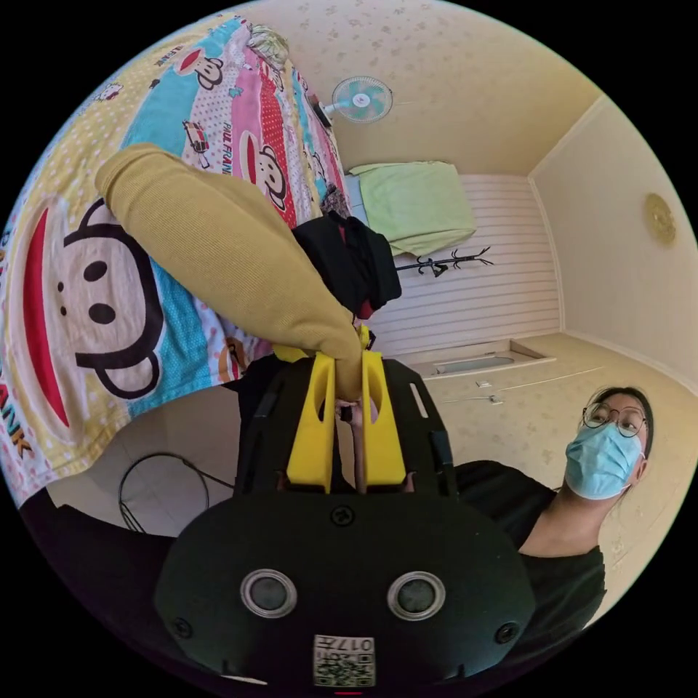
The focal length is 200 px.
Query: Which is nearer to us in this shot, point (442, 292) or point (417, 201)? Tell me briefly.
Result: Point (417, 201) is closer to the camera.
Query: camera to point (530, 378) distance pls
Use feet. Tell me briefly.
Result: It's about 3.6 ft away.
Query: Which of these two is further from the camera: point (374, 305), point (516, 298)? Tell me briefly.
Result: Point (516, 298) lies farther out.
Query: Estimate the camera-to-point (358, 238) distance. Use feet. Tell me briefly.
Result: Roughly 2.0 ft from the viewpoint.
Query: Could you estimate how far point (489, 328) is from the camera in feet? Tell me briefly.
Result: 6.8 ft.
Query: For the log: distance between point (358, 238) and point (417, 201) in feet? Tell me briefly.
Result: My estimate is 5.0 ft.
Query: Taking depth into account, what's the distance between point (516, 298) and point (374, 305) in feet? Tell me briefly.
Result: Approximately 7.4 ft.
